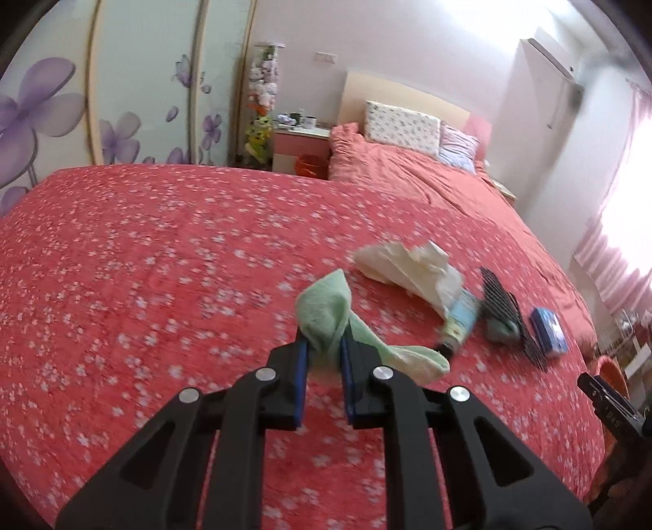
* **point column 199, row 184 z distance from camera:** 33.8 centimetres
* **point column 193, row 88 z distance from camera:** 100.6 centimetres
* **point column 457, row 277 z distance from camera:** 26.4 centimetres
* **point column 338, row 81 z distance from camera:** 169.1 centimetres
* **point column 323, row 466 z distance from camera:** 12.2 centimetres
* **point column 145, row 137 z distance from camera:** 79.8 centimetres
